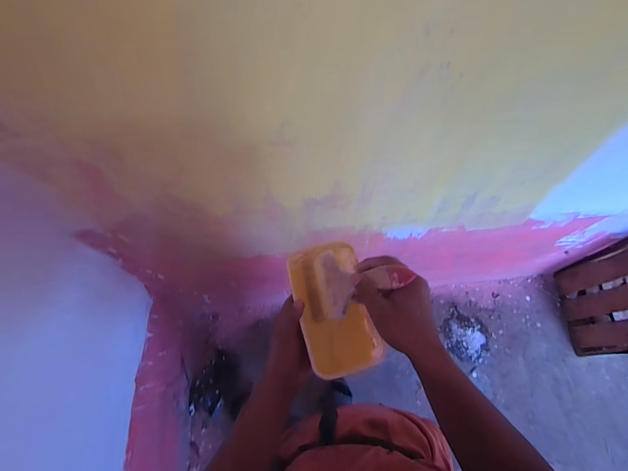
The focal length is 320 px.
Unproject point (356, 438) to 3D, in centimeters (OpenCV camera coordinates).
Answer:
(6.2, 29.7, 46.4)

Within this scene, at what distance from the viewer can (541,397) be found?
1.26 m

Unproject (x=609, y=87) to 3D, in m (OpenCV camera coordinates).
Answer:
(0.447, -0.224, 0.479)

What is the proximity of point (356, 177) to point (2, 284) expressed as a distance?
0.62 metres

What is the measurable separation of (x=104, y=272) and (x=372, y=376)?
98.9cm

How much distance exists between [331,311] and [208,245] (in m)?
0.55

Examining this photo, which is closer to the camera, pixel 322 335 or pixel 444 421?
pixel 444 421

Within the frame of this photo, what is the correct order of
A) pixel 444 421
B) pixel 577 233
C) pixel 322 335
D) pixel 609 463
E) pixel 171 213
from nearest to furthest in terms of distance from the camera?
pixel 444 421 < pixel 322 335 < pixel 171 213 < pixel 577 233 < pixel 609 463

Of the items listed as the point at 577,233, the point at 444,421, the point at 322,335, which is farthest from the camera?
the point at 577,233

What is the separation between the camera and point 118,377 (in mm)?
836

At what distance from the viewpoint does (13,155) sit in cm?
48.3

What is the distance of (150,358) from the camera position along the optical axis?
994mm

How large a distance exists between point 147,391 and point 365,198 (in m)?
0.87

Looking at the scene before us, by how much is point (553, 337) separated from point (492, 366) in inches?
11.49

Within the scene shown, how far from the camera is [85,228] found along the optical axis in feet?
2.26

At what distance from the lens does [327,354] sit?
18.91 inches

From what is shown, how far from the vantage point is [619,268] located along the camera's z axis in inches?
44.91

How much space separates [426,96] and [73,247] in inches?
28.97

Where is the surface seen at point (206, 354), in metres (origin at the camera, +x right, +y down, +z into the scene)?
(-0.433, 0.483, 1.285)

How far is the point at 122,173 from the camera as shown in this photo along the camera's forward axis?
54.0 centimetres

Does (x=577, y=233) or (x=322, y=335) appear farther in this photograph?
(x=577, y=233)

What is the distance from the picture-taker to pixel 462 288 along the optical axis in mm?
1414

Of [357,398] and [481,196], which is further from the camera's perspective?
[357,398]
